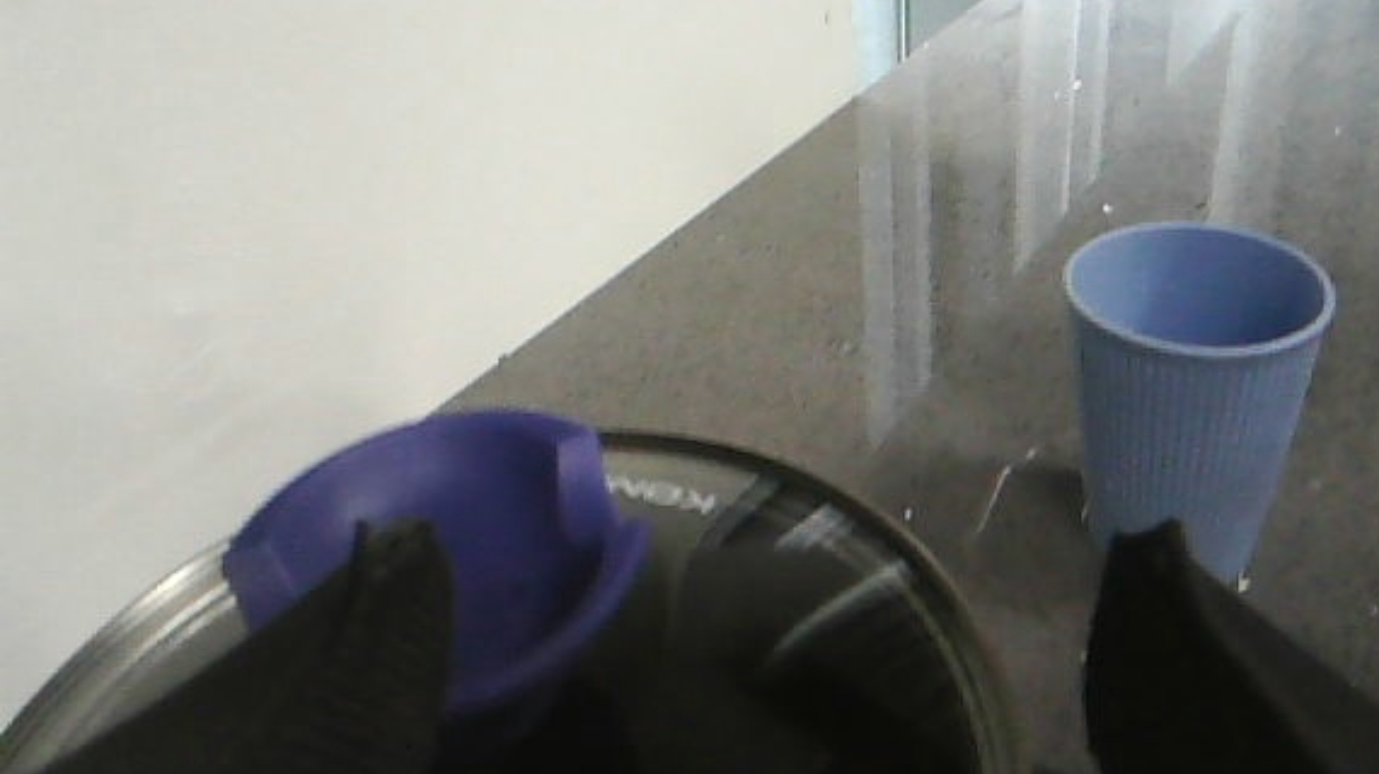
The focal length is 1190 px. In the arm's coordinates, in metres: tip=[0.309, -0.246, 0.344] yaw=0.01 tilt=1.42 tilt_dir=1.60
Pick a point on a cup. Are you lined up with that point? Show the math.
Cup: pixel (1201, 320)
Where the gripper would land if lowered straight down: below the image
Offset right in the image ≈ 0.137 m
Offset up in the image ≈ 0.272 m
Image right, in the arm's axes = (cos(yaw), sin(yaw)) = (cos(0.01), sin(0.01)) = (1.000, 0.010)
Image up, in the arm's axes = (-sin(yaw), cos(yaw)) = (-0.010, 1.000)
Move = offset right × image right + offset up × image up = 0.137 × (1.000, 0.010) + 0.272 × (-0.010, 1.000) = (0.134, 0.273) m
Goal = tip + move = (0.309, -0.246) + (0.134, 0.273) = (0.443, 0.027) m
Distance to move = √(0.134² + 0.273²) = 0.304 m
Lined up (within 0.02 m)? 0.304 ≥ 0.02, so no
